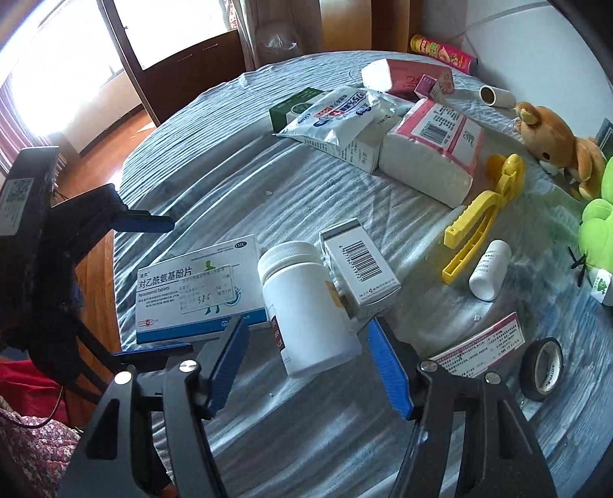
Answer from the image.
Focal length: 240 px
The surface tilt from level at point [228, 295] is 1°.
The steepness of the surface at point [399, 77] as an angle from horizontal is 60°.
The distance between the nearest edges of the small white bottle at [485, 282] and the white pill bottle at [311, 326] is 10.2 centimeters.
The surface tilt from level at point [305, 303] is 3°.
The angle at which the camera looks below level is 61°.
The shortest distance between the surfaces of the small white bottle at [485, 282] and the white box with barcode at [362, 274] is 6.8 centimeters.
